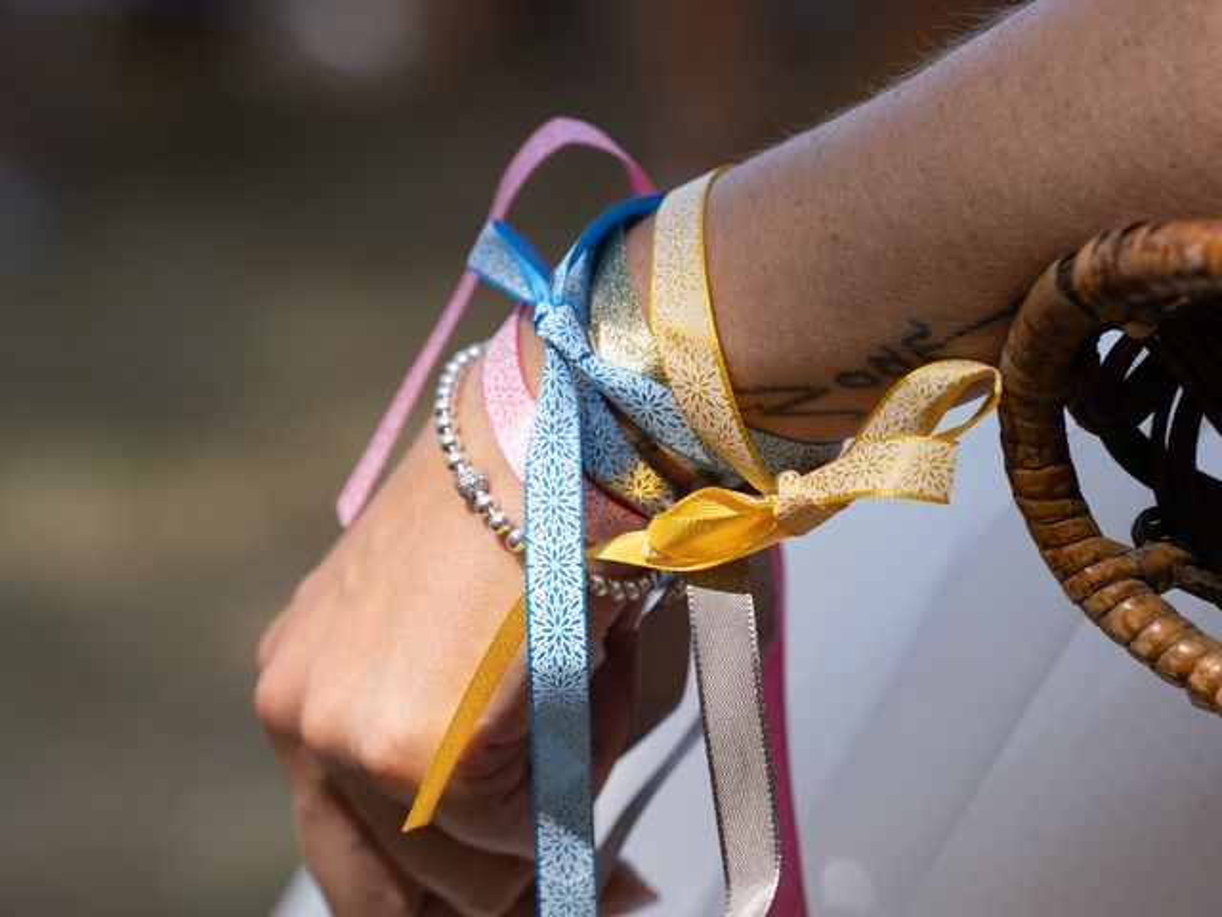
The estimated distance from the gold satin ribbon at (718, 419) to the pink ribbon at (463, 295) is 12.3 centimeters.
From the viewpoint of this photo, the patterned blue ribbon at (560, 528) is 44.4 centimeters away.
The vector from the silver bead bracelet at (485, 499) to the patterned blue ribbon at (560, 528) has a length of 3.1 centimeters.
